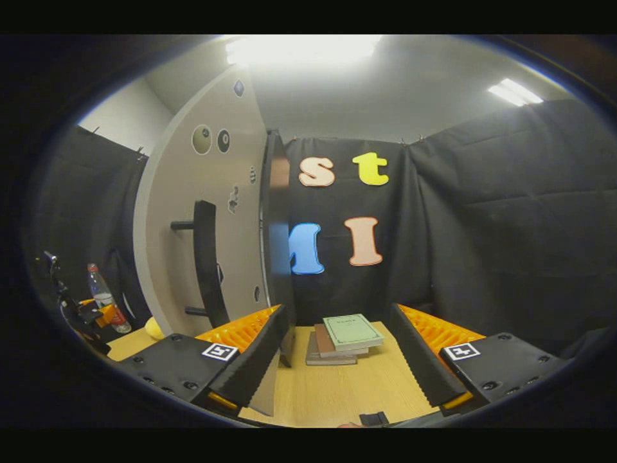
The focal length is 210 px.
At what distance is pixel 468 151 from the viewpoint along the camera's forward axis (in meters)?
0.624

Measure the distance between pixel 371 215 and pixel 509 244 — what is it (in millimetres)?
637

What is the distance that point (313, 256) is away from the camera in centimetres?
96.5

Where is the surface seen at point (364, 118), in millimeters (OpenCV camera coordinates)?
(315, -806, 1113)

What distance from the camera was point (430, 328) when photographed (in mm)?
95

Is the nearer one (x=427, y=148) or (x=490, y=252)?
(x=490, y=252)

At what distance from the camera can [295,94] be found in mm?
1154

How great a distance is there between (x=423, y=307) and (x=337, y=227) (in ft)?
2.021

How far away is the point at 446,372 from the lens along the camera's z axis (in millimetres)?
52

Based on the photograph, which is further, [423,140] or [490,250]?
[423,140]

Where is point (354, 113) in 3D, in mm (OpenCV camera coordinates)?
(257, -851, 1120)

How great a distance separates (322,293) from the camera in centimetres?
95.8

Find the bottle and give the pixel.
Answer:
[101, 297]

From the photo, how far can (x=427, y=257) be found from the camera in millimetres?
860

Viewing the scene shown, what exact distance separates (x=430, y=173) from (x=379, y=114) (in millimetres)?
615

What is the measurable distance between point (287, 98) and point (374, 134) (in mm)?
649

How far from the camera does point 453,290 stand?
0.693 metres

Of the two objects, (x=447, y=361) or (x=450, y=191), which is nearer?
(x=447, y=361)

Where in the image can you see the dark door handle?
(208, 263)
